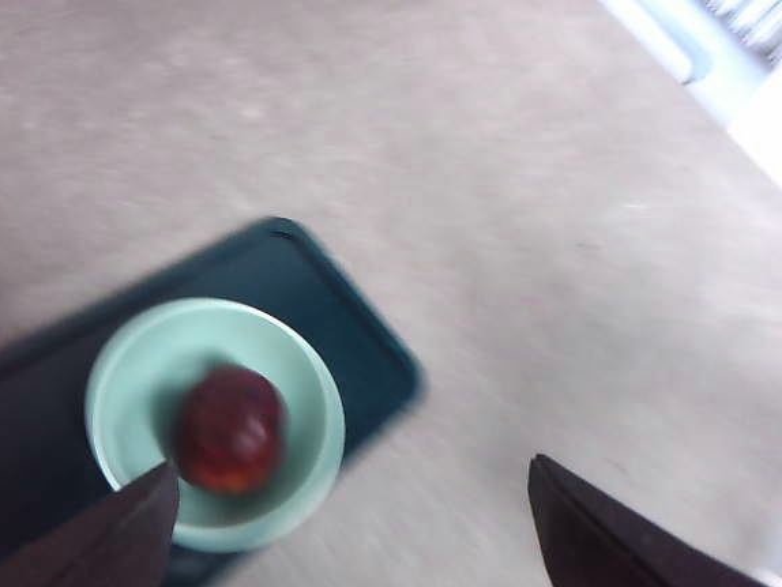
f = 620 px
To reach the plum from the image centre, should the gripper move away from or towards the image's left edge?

Towards

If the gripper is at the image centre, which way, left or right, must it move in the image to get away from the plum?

Right

